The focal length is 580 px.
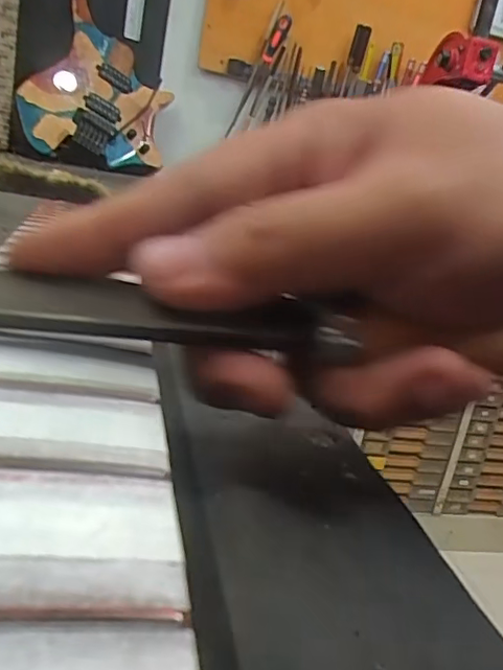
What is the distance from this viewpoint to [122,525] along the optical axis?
7.7 centimetres

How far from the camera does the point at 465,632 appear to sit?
0.368 feet

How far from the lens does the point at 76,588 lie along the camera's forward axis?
0.213 ft

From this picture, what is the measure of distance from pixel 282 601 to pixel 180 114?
1.30 metres

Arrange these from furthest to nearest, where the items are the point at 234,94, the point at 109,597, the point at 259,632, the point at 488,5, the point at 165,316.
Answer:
the point at 234,94 > the point at 488,5 > the point at 165,316 > the point at 259,632 > the point at 109,597

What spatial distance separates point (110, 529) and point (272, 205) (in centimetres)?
7.9

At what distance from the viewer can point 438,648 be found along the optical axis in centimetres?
10.6

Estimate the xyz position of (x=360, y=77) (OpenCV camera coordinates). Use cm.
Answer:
(25.5, -60.4, 133.8)

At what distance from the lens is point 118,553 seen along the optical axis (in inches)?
2.81

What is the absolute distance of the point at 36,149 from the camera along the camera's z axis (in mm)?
1110

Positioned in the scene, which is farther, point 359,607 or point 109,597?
point 359,607

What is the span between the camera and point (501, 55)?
1.13 metres

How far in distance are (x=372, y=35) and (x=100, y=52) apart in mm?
652

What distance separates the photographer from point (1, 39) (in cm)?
109.0

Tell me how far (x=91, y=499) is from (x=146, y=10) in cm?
127.3

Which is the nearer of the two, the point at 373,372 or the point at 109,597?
the point at 109,597

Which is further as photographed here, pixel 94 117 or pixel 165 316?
pixel 94 117

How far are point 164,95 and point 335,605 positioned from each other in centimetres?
132.9

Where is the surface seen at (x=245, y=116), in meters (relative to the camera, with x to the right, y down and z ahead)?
(-0.015, -0.526, 1.380)

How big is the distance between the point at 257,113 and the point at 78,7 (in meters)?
0.45

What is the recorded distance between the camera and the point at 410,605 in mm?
116

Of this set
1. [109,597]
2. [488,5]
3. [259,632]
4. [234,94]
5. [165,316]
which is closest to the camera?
[109,597]

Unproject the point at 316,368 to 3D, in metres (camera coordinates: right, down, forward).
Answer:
(0.015, 0.008, 0.136)
